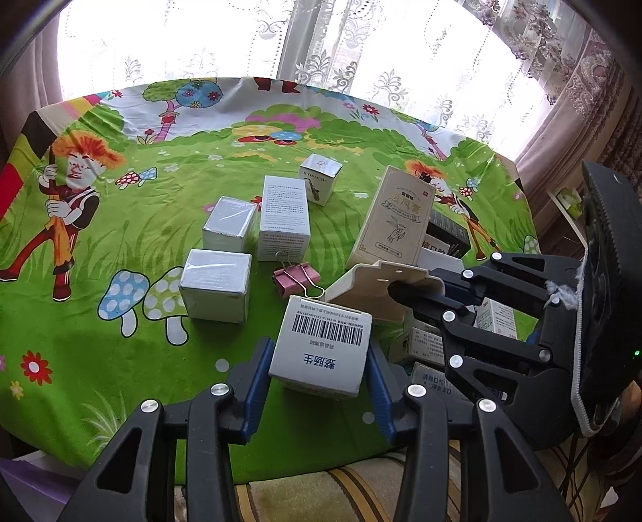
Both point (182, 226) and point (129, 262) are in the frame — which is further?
point (182, 226)

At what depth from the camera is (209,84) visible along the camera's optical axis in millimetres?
363

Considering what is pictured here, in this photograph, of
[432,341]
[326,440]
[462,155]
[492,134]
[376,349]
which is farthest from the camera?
[492,134]

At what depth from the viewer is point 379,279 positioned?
0.142 metres

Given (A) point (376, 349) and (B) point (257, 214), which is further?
(B) point (257, 214)

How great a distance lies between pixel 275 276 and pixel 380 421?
139 millimetres

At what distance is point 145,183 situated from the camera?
0.780 ft

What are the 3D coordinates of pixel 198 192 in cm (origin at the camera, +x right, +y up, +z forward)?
(-13.3, 9.7, 24.6)

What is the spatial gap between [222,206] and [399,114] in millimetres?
583

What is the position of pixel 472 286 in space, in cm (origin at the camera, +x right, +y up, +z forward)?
(9.6, -0.6, 13.0)

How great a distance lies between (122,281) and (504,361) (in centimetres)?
27.3

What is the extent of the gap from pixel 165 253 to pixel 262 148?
23.1cm

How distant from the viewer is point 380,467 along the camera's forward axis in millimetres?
126

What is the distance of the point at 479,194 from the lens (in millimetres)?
413

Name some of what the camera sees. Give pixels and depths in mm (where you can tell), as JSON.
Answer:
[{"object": "pink binder clip", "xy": [297, 277], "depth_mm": 193}, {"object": "white barcode box", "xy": [321, 345], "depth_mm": 104}, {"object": "beige box", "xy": [395, 217], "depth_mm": 193}, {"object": "tall white box", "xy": [284, 219], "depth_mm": 199}, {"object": "striped cushion", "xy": [341, 494]}, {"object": "green cartoon tablecloth", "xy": [120, 361], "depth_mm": 131}]

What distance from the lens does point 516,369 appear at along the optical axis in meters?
0.086

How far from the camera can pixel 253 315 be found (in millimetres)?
184

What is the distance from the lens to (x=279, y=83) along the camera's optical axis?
0.413 metres
